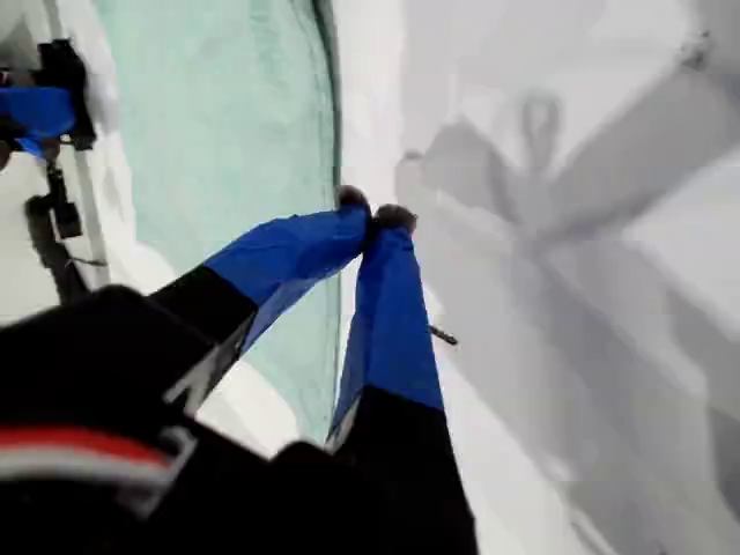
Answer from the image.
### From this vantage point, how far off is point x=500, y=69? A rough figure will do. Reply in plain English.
Estimated at 17 centimetres.

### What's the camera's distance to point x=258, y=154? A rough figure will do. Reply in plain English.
Approximately 30 centimetres.

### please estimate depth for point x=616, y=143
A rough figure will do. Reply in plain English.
The depth is 15 centimetres.

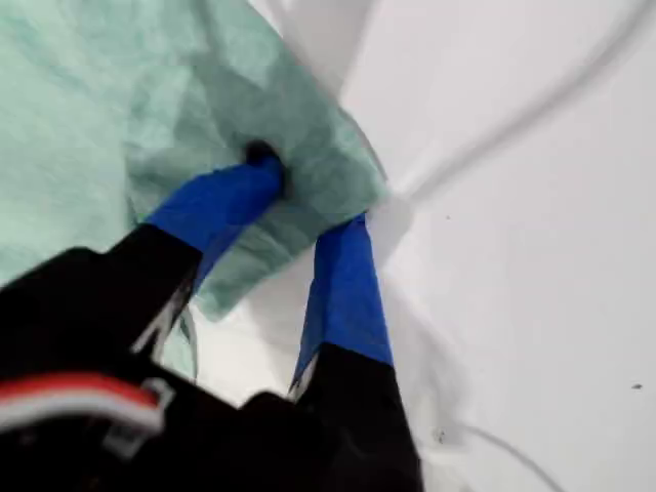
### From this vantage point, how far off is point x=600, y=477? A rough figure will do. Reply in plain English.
Estimated at 24 centimetres.

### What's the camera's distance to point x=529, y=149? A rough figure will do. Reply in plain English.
Approximately 18 centimetres.

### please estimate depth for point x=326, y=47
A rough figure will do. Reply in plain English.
The depth is 19 centimetres.

